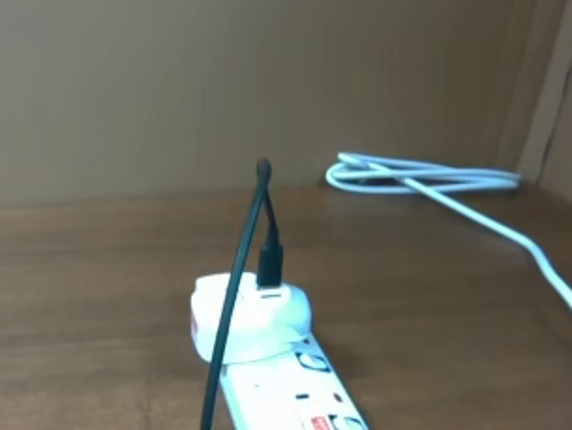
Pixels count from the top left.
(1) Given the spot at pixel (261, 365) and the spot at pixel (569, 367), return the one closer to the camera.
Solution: the spot at pixel (261, 365)
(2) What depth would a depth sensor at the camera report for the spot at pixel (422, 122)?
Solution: about 69.0cm
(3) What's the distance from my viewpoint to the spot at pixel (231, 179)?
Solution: about 63.8cm
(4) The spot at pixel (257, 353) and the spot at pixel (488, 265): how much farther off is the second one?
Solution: about 18.7cm
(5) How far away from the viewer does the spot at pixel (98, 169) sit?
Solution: about 58.2cm
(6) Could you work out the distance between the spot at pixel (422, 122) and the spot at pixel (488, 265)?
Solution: about 21.1cm
